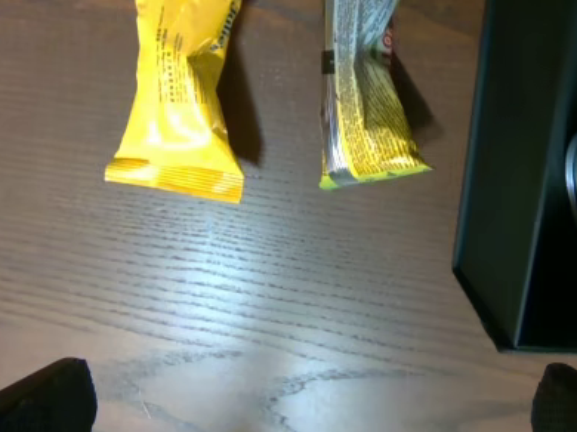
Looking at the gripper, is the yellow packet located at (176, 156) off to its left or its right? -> Left.
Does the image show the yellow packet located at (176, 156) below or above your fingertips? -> Above.
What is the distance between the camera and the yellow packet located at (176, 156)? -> Around 8.6 in.
